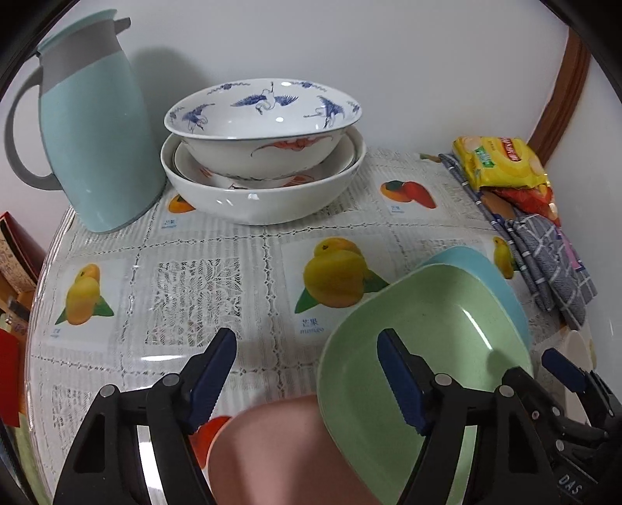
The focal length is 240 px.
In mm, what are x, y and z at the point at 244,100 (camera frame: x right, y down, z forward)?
(-74, -202, 225)

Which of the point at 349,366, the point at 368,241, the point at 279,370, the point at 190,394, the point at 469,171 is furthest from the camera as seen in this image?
the point at 469,171

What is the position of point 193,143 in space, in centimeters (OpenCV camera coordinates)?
(-8.2, -9.1, 14.0)

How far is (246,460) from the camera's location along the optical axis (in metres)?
0.108

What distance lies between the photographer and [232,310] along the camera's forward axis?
17.1 cm

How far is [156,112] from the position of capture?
21.9cm

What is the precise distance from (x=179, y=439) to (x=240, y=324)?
121mm

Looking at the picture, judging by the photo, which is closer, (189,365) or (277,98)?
(189,365)

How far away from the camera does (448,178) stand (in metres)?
0.325

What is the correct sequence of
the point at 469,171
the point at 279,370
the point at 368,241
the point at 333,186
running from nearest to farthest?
the point at 279,370 → the point at 333,186 → the point at 368,241 → the point at 469,171

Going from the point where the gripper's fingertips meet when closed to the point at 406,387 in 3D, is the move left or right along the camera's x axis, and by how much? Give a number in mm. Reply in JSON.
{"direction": "right", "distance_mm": 36}

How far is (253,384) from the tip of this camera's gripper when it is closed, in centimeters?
5.8

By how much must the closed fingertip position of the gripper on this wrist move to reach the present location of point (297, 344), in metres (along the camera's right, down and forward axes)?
(-0.007, 0.018, 0.032)

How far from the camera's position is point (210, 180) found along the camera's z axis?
179mm

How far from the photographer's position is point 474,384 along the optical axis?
124 mm

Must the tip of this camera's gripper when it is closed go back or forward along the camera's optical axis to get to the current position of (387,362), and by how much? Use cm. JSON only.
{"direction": "back", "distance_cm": 3.7}

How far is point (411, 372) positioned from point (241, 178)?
168 millimetres

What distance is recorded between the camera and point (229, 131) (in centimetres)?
23.1

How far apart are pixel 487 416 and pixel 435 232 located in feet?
0.753

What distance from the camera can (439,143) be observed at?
35.7cm

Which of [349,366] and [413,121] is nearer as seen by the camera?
[349,366]

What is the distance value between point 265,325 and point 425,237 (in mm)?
189

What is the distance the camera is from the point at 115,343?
0.140 metres

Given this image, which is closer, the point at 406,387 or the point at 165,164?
the point at 406,387

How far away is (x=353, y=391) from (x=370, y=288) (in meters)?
0.093

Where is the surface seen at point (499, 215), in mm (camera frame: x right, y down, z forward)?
(296, -85, 273)

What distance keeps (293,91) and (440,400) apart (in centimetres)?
30.8
